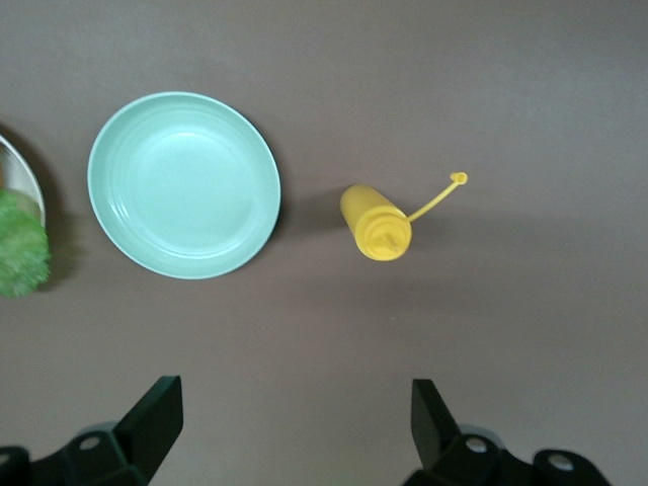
**If the mint green plate seen at x=184, y=184 were slid straight up to the top edge of the photo, would it still be in the right half?**
No

**Pushing the mint green plate seen at x=184, y=184 from its left side in the image, would it travel toward the middle or the edge of the photo?**
The middle

